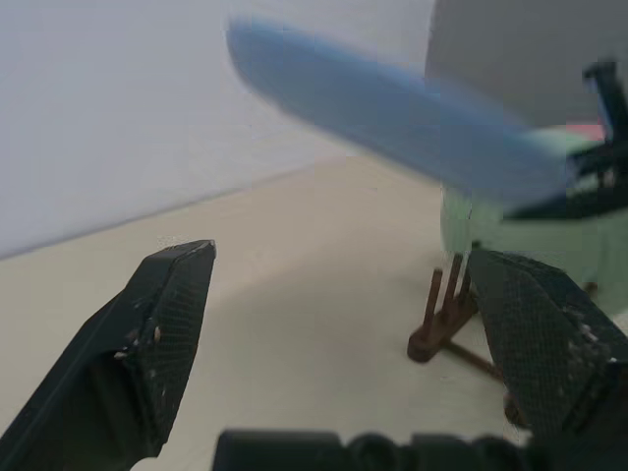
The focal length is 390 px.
Kindly provide the distance between the spot at pixel <503, 307> and the spot at pixel <141, 280>. I need it in centimetres. Round it. Format: JSON
Answer:
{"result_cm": 8}
Depth-wise, how much farther is the spot at pixel <203, 259> than the spot at pixel <141, 280>, in centimetres? Round it. Format: JSON
Answer:
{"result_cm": 2}
What distance separates the spot at pixel <558, 411> from the camera, in centimetres? Round it. Format: JSON
Answer:
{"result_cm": 7}
